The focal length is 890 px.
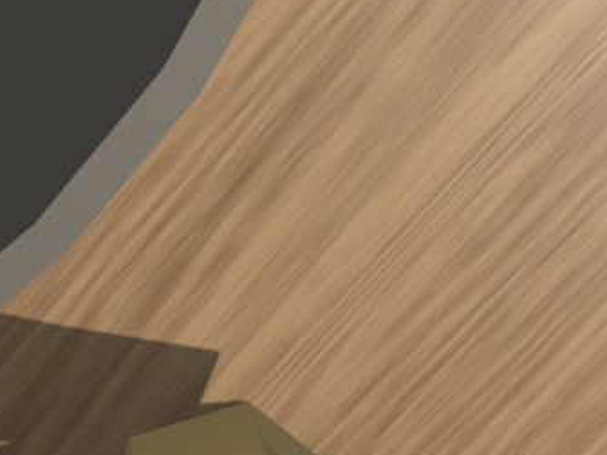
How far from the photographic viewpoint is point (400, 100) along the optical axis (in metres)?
0.123

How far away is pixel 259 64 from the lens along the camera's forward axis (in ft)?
0.382

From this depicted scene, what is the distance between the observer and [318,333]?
0.135 meters

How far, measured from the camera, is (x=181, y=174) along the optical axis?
120 millimetres

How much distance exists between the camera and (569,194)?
136 millimetres

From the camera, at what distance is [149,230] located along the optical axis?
122mm

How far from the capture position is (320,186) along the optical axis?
0.412ft

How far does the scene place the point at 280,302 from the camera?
0.432 ft

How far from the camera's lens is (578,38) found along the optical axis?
125 mm
